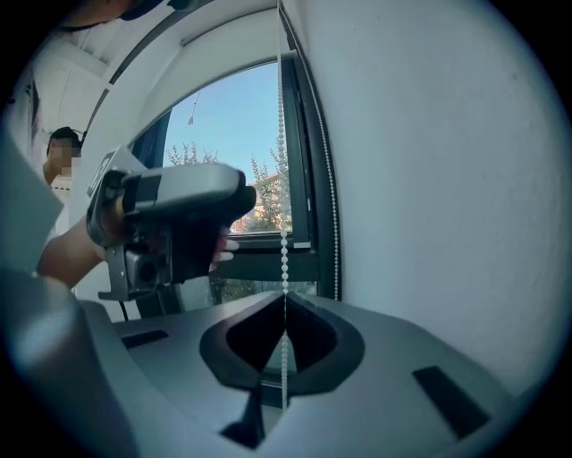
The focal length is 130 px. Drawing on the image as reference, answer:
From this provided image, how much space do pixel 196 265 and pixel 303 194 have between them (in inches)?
8.10

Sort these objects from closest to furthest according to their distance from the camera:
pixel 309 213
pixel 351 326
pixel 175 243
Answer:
pixel 351 326
pixel 175 243
pixel 309 213

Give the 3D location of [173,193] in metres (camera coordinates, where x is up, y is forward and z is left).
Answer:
(0.020, 0.067, 0.069)

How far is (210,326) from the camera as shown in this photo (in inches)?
2.03

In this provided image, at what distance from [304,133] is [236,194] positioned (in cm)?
25.8

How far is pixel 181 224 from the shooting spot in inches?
3.94

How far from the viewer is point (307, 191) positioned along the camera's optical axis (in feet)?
0.835

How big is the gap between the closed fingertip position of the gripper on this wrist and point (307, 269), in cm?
16.8

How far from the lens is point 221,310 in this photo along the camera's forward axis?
66 millimetres

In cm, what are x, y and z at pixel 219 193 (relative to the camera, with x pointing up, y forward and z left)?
(2.0, 7.5, 4.0)

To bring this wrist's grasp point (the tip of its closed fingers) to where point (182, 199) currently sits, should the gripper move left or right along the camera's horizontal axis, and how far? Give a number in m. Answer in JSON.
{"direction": "left", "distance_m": 0.055}

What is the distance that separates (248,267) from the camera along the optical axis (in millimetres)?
287

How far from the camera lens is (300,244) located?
250 mm

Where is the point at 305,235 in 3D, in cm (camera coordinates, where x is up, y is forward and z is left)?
(-1.6, 24.8, -3.5)

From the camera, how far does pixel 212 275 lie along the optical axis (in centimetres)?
30.7

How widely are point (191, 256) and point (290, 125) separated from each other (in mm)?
305

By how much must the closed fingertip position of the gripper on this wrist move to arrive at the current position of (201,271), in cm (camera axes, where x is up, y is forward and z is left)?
(0.9, 1.1, 7.7)

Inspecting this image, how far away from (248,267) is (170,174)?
0.253 metres

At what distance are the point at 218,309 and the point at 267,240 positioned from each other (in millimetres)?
203

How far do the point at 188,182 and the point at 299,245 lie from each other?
0.209 metres

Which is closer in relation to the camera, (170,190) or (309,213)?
(170,190)

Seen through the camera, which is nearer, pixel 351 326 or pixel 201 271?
pixel 351 326

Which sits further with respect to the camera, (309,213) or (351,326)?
(309,213)

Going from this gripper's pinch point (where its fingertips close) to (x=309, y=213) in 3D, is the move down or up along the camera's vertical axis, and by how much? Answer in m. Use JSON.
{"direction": "up", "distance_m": 0.079}

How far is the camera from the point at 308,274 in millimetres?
264

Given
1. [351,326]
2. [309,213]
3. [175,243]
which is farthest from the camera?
[309,213]

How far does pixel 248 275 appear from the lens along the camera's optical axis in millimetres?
287
